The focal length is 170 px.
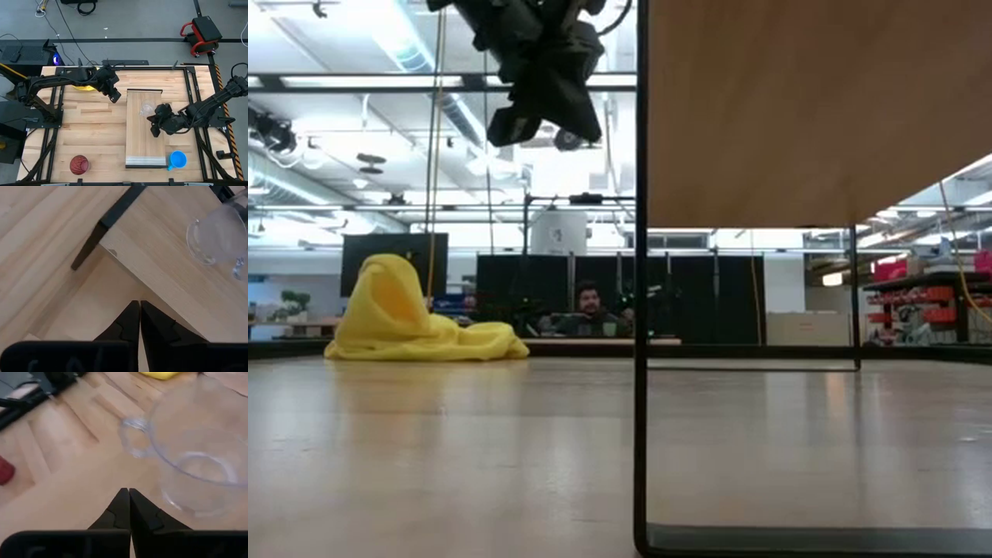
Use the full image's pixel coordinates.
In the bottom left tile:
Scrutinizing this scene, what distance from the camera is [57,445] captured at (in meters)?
0.431

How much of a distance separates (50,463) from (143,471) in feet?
1.008

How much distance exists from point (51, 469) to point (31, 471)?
0.056 m

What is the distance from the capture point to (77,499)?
17.1cm

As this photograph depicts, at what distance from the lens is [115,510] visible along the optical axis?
75 mm

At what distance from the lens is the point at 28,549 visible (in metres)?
0.036

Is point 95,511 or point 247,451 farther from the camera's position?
point 247,451

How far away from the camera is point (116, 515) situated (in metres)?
0.069

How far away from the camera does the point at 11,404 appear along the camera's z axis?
1.646 ft

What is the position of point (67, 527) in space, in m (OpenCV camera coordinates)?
(-0.055, 0.060, 0.159)

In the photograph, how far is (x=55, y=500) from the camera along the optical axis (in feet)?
0.572

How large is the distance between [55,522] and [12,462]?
365 mm

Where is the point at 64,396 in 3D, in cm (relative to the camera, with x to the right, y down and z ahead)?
(-19.2, -22.2, 53.1)

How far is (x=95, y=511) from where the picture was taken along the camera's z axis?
16.2 cm

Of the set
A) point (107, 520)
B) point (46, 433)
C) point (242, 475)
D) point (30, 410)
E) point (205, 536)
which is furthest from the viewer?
point (30, 410)

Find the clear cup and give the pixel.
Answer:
(199, 483)

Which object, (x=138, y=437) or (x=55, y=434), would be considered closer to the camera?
(x=138, y=437)

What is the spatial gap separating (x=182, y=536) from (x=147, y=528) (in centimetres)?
2.6
